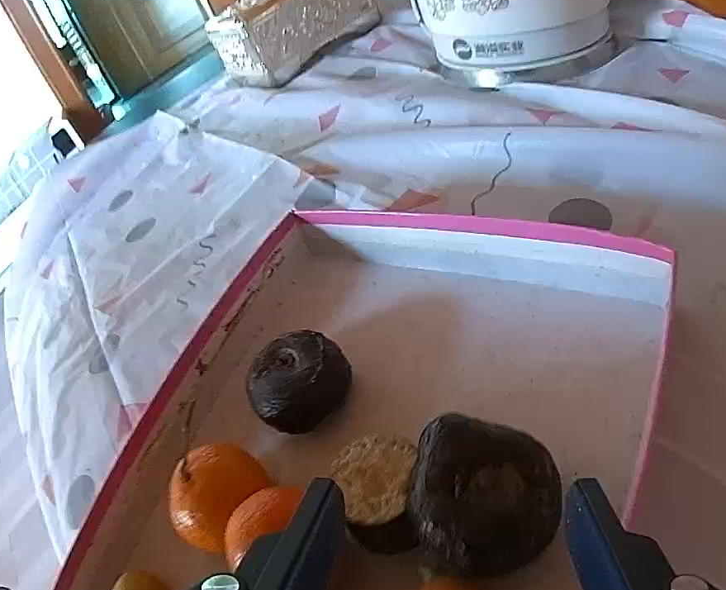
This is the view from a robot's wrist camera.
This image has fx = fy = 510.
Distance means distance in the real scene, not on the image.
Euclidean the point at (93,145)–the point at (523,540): 715 mm
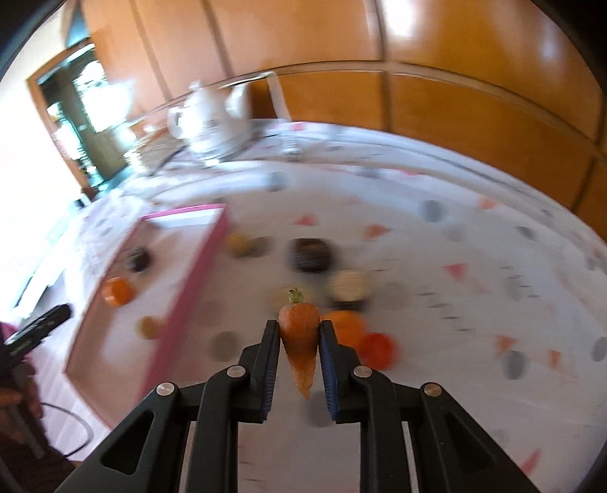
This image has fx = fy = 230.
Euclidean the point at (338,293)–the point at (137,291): 264 mm
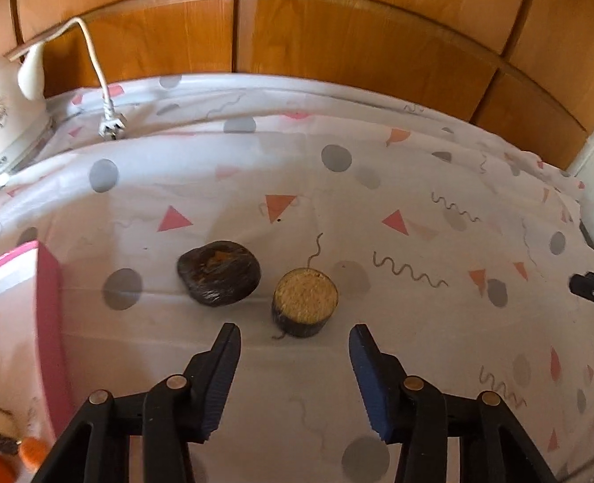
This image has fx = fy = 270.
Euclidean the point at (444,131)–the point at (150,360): 437 mm
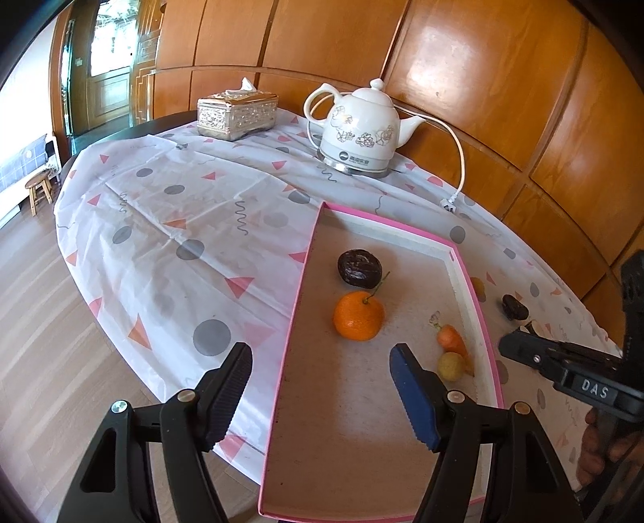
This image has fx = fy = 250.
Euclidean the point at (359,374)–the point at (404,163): 489 mm
